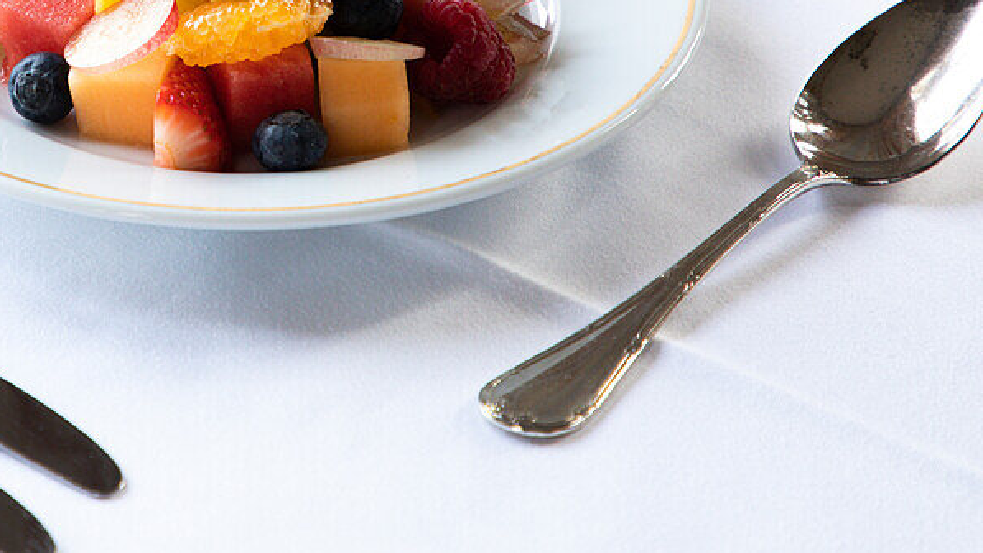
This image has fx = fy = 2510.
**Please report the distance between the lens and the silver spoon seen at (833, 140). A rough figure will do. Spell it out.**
Six hundred thirty-seven millimetres.

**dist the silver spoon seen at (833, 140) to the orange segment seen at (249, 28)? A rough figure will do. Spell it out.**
One hundred fifty-four millimetres.

